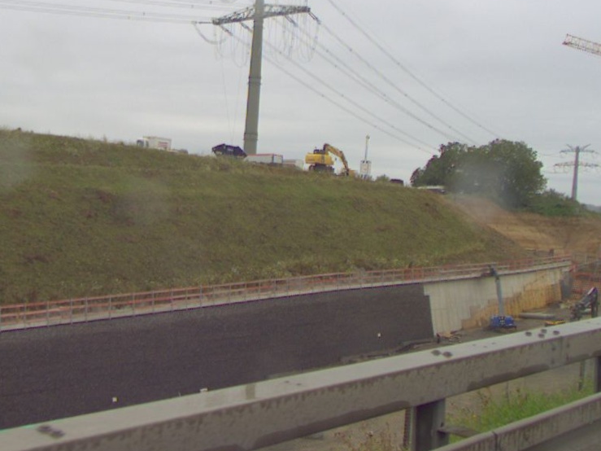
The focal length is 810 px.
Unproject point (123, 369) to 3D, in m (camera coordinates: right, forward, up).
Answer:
(-11.20, 50.65, -8.90)

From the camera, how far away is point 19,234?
54204mm

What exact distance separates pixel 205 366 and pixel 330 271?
21.9 meters

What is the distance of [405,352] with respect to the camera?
75.3 metres

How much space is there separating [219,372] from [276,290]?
8.56 meters

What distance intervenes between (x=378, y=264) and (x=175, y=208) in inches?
882

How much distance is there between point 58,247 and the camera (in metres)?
55.4

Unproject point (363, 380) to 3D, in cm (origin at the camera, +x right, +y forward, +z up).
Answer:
(441, 6226, -1100)

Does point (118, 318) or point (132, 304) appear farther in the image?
point (132, 304)

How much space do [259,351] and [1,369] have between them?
2244cm

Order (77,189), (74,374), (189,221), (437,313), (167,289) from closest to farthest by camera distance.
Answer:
(74,374) → (167,289) → (77,189) → (189,221) → (437,313)

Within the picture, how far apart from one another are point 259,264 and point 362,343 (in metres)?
11.4

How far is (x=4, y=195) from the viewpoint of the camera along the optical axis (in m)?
57.2

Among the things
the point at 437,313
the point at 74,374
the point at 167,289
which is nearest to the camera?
the point at 74,374

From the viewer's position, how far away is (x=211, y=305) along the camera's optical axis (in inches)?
2271

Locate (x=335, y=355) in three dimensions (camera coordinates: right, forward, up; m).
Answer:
(2.72, 68.98, -10.32)

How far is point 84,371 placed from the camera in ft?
158

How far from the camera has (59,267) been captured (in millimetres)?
53437

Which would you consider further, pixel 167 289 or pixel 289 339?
pixel 289 339

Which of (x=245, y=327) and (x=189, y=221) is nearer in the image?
(x=245, y=327)

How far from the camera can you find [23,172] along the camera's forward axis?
6155 cm

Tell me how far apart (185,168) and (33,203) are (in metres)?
21.7

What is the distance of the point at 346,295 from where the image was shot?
71306 millimetres
